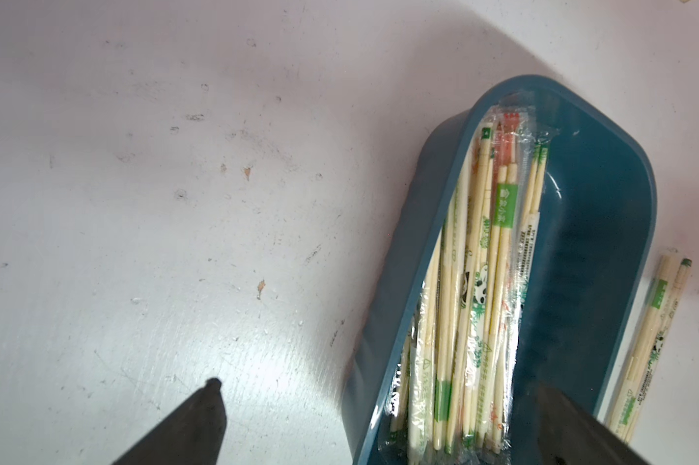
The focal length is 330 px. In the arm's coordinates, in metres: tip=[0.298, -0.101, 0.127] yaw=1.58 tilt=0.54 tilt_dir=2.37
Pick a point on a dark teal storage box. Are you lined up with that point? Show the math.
Dark teal storage box: pixel (598, 204)
Where the gripper would land: (301, 293)
Error right in the picture: about 0.215 m
Error up in the picture: about 0.048 m
Picture right, in the arm's axes = (cos(yaw), sin(yaw)) = (cos(1.58), sin(1.58)) = (-0.009, 1.000)
Picture up, in the arm's axes = (-sin(yaw), cos(yaw)) = (-1.000, -0.009)
Move = error right * picture right + error up * picture up = 0.215 * (-0.009, 1.000) + 0.048 * (-1.000, -0.009) = (-0.050, 0.215) m
New position = tip + move = (0.298, -0.101) + (-0.050, 0.215) = (0.248, 0.114) m
Length of the move = sqrt((-0.050)^2 + 0.215^2) = 0.221 m
Lined up (within 0.02 m)? 0.221 >= 0.02, so no
